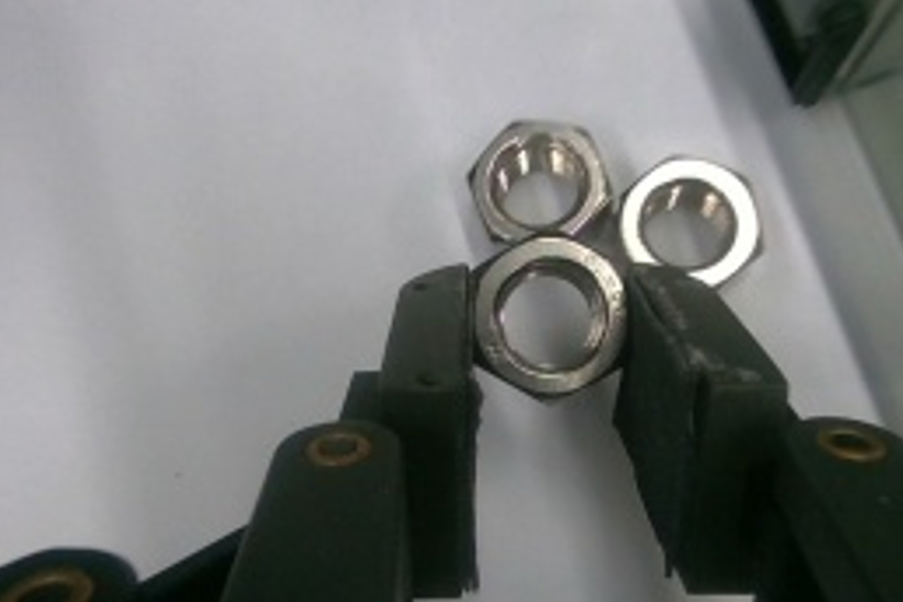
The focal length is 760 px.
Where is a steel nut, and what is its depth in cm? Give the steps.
Location: (540, 148)
Edge pixels: (470, 187), (602, 171)
Span in the image = √((602 - 470)² + (187 - 171)²) = 133 px
Real span ≈ 2.1 cm
Depth = focal length · real span / span in the image = 760 · 2.1 / 133 = 12.0 cm
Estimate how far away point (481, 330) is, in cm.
9.4
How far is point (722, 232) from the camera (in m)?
0.120
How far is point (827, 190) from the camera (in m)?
0.125
